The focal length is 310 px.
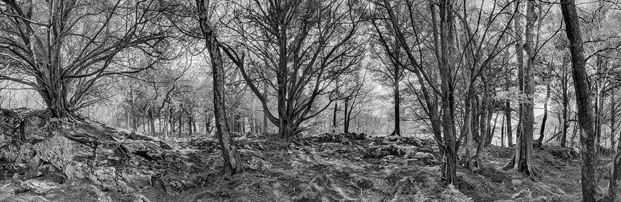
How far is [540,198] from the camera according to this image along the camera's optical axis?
5952 millimetres

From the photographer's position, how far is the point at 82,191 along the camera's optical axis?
16.6 feet

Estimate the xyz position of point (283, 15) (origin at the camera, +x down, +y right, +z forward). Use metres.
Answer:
(-2.71, -0.87, 9.76)

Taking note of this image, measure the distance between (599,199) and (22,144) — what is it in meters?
10.1

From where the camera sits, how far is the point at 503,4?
9.14 m

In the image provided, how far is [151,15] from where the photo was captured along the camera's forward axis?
873 centimetres

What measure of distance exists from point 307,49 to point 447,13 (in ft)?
17.0

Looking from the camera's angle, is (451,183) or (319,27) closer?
(451,183)

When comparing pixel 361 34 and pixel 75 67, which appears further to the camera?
pixel 361 34

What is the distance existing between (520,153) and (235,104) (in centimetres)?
1424

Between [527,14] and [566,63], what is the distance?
589 centimetres

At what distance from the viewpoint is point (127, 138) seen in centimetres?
855

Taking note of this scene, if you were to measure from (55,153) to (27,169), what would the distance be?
1.47 ft

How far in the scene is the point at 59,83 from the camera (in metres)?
7.84

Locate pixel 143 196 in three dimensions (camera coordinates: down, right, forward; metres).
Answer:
(1.66, -2.92, 5.42)

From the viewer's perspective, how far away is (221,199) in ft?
19.4

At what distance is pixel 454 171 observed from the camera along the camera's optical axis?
6.48 m

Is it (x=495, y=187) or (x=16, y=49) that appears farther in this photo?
(x=16, y=49)

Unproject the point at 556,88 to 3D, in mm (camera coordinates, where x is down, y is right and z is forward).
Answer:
(-642, 12381, 15494)

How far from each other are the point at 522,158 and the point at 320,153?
5.50 metres

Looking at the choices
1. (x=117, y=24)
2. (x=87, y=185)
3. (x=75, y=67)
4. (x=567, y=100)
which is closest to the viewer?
(x=87, y=185)

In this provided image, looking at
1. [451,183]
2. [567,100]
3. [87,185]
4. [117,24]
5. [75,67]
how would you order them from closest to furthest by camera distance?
[87,185] < [451,183] < [75,67] < [117,24] < [567,100]

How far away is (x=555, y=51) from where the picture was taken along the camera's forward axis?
11.8 metres
